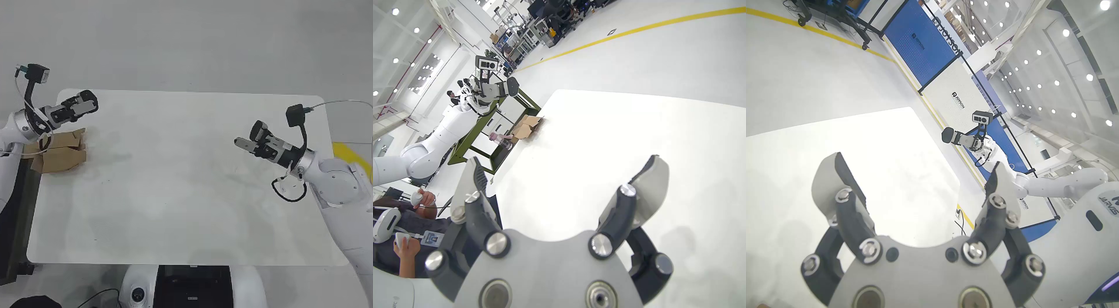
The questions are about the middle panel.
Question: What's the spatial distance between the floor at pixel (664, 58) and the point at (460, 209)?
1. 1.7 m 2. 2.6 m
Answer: 1

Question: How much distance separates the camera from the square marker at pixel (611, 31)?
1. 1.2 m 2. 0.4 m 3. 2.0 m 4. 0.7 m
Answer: 3

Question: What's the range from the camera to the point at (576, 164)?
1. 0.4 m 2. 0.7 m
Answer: 1

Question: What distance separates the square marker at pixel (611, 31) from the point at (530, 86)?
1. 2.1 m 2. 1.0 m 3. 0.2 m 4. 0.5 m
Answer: 1

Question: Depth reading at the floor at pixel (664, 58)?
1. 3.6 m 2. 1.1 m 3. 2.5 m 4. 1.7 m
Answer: 2

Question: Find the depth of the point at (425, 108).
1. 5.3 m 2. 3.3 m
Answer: 1

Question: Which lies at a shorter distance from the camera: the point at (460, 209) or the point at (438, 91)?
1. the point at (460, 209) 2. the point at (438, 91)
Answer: 1

